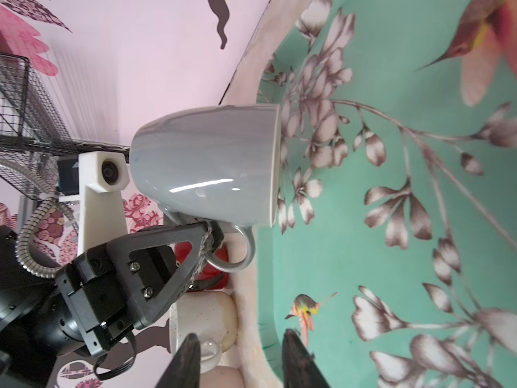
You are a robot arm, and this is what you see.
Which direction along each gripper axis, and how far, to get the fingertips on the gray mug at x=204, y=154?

left: 2.4 cm; up: 4.7 cm; forward: 9.0 cm

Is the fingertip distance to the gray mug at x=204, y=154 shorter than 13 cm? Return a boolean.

true

